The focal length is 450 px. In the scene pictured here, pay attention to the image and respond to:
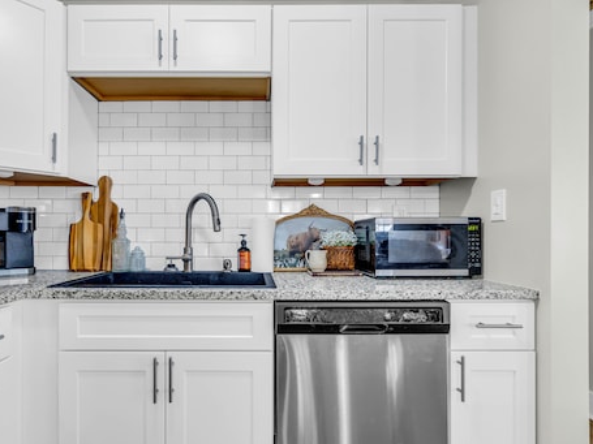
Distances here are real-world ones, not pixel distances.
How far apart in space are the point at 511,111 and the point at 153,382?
1.75 m

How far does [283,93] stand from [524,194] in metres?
1.07

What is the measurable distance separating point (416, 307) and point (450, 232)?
0.54 meters

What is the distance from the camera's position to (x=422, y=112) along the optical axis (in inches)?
83.1

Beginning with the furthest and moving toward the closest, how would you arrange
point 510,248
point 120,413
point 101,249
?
point 101,249, point 510,248, point 120,413

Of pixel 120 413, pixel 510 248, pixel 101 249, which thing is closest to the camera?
pixel 120 413

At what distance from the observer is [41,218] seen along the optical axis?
228cm

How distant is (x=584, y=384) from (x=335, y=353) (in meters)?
0.85

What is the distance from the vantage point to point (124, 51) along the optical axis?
199 centimetres

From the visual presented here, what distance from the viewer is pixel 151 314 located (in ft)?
5.24

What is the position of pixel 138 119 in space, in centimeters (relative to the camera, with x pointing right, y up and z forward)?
(-86, 56, 236)

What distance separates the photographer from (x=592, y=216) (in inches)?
118

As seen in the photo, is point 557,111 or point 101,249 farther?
point 101,249

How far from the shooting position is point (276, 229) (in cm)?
241

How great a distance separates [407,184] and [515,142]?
66 cm

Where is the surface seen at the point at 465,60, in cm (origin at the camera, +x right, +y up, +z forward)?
(77, 74, 216)

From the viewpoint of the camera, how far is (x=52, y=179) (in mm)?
2099

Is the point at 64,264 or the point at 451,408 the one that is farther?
the point at 64,264

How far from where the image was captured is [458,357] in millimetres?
1665

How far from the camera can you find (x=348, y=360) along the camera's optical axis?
161 cm

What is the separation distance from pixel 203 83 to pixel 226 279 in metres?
0.96

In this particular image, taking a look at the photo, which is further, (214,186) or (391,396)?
(214,186)

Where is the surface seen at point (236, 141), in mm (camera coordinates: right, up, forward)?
(-329, 436, 2413)
